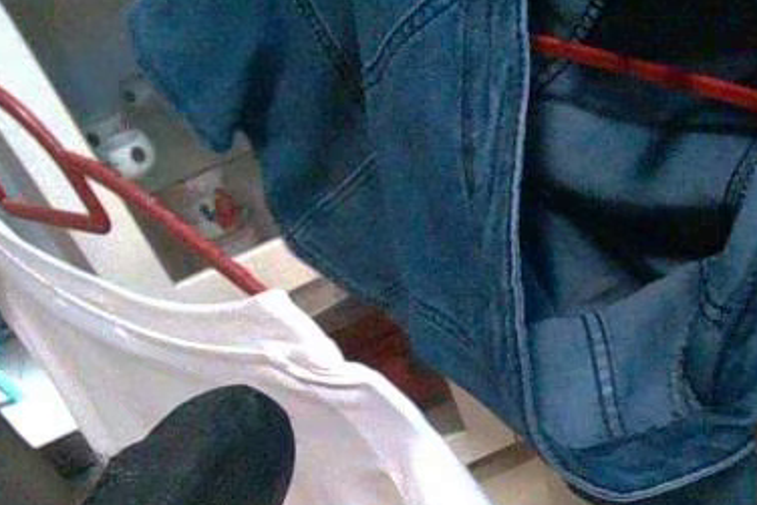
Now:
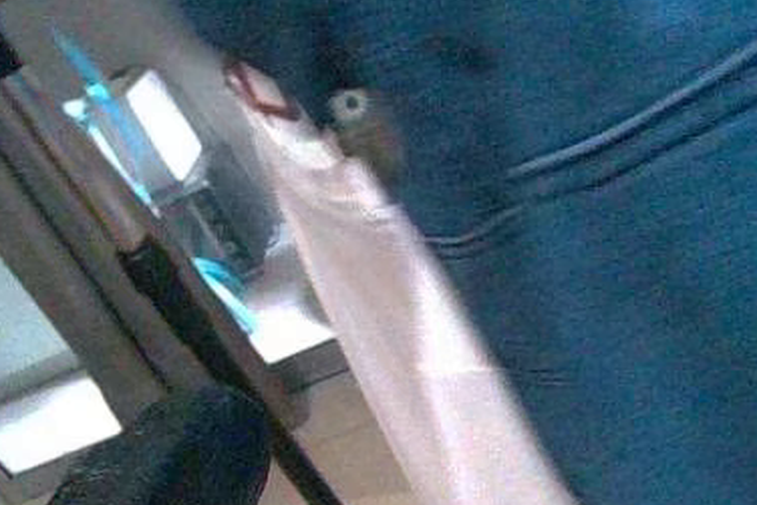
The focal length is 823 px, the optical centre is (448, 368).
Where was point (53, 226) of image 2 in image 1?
out of view
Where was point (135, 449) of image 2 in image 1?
on the gripper
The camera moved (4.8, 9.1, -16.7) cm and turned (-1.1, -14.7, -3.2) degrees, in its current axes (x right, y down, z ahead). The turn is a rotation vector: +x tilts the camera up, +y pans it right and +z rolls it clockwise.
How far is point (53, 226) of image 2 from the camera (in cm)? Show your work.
In image 1: out of view, so can't triangulate
Estimated depth ≈ 119.7 cm
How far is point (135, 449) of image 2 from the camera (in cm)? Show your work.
In image 1: it moves with the camera, so can't triangulate
Estimated depth ≈ 7.9 cm
